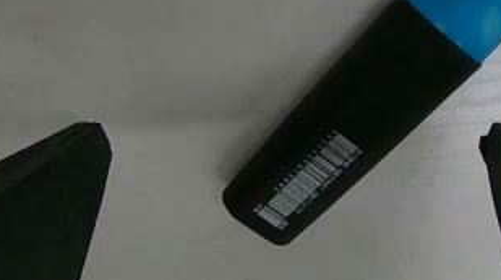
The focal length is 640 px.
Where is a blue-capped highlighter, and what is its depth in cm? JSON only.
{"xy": [462, 5], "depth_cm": 14.5}
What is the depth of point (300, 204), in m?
0.165
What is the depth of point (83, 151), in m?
0.136
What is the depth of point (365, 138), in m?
0.158
